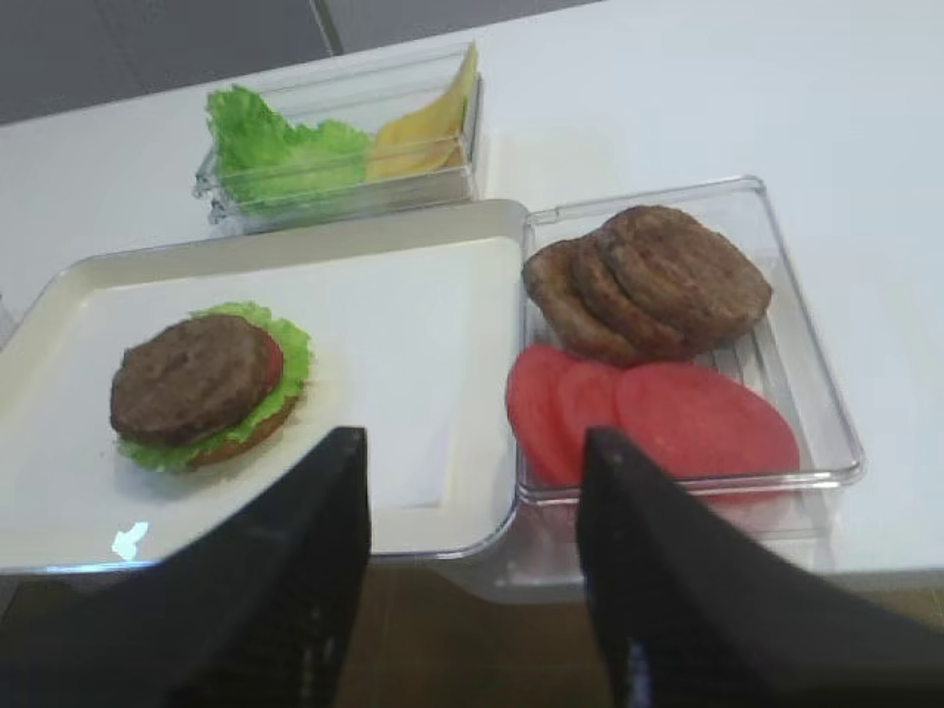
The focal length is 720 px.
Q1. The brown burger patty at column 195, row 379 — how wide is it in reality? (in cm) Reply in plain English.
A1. The estimated width of the brown burger patty at column 195, row 379 is 8.8 centimetres.

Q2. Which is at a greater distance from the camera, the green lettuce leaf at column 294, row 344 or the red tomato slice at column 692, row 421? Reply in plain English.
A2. Of the pair the green lettuce leaf at column 294, row 344 and the red tomato slice at column 692, row 421, the one farther out is the green lettuce leaf.

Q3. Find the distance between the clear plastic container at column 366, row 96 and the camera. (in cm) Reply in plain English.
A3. Seen from the camera, the clear plastic container at column 366, row 96 lies at a depth of 60.5 centimetres.

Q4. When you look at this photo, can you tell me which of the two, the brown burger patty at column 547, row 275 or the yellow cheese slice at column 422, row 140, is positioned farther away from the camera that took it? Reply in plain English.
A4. Checking the brown burger patty at column 547, row 275 against the yellow cheese slice at column 422, row 140, the farther from the camera turns out to be the yellow cheese slice.

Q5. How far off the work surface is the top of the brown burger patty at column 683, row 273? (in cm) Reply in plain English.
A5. Measured up from the work surface, the highest point of the brown burger patty at column 683, row 273 is at 6.7 centimetres.

